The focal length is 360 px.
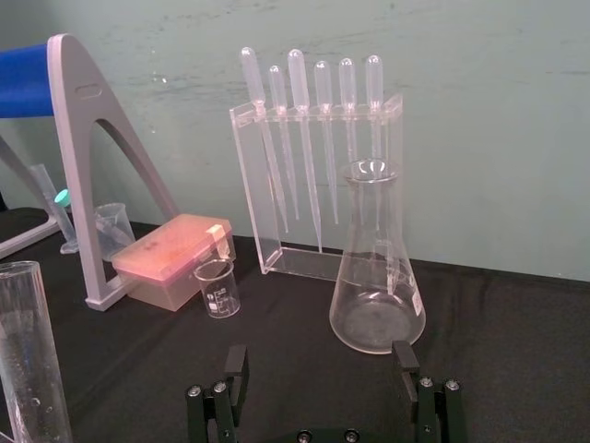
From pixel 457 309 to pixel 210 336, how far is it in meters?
0.236

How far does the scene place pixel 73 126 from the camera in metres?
0.354

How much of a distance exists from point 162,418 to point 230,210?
2.077 ft

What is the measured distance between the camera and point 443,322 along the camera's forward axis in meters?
0.327

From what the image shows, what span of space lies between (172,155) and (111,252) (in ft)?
1.436

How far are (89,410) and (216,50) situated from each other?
63.1 centimetres

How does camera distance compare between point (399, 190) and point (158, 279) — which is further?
point (158, 279)

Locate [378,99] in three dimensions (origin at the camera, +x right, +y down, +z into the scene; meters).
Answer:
(0.069, -0.110, 0.311)

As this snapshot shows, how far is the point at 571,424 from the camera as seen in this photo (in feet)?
0.769

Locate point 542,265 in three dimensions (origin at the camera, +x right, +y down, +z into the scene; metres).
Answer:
(0.411, 0.064, 0.606)

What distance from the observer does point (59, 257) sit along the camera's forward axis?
0.534 meters

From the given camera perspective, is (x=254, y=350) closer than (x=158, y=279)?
Yes

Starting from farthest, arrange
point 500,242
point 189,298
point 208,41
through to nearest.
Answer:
point 208,41 > point 500,242 > point 189,298

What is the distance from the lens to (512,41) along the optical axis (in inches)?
18.94

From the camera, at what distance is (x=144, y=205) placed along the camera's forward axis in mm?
1005

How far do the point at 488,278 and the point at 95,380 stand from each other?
0.387 m

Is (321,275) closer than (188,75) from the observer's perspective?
Yes

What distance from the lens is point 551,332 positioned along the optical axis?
0.301 meters

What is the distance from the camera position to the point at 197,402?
14.2cm

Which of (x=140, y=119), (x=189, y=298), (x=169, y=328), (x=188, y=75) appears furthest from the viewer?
(x=140, y=119)

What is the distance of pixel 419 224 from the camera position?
0.672 m

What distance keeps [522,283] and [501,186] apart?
0.888 ft

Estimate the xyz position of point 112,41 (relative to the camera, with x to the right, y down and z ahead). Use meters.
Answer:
(-0.411, -0.408, 0.791)
